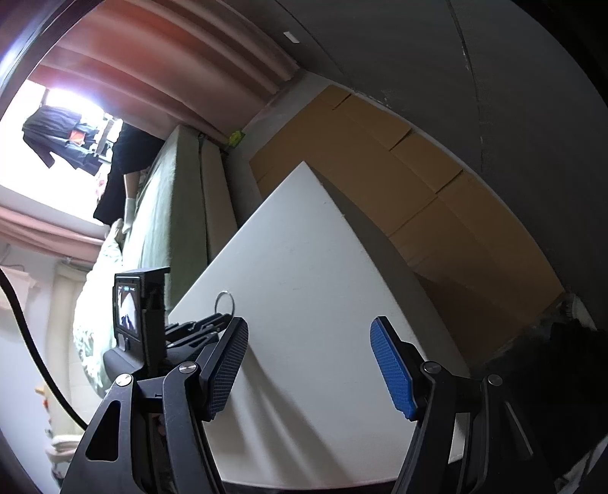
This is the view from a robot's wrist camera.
[INFO] point x=247, y=158 z distance from camera: 1.281 m
[INFO] point x=214, y=450 z distance from camera: 0.263 m
[INFO] point x=181, y=202 z distance from camera: 0.750 m
[INFO] point x=170, y=137 z distance from camera: 1.172 m
